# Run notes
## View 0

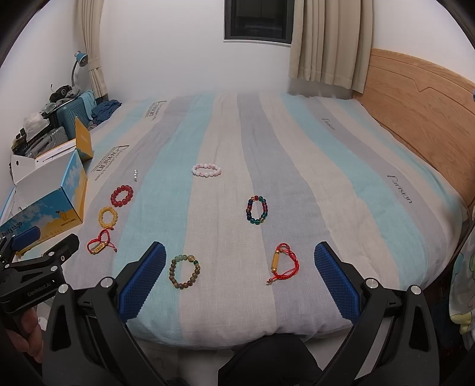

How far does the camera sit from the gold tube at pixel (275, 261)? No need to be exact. Roughly 30 centimeters
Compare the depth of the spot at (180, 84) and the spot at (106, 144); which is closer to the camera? The spot at (106, 144)
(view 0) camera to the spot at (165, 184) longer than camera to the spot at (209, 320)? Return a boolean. True
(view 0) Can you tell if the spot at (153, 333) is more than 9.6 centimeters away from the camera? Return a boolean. True
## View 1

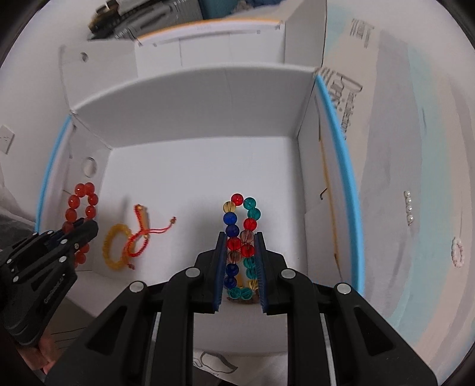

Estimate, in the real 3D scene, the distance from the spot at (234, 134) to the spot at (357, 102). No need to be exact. Roughly 26 centimeters
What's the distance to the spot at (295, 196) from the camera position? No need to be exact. Roughly 23 centimeters
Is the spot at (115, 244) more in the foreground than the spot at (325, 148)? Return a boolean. False
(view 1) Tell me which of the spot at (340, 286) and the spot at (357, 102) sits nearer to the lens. The spot at (340, 286)
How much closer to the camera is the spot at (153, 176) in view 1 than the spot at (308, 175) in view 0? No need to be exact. 25 centimeters
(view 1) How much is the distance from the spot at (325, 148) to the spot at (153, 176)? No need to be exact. Roughly 23 centimeters
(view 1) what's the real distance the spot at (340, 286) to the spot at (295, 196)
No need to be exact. Roughly 17 centimeters
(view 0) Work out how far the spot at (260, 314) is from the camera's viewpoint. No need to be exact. Roughly 23 centimeters
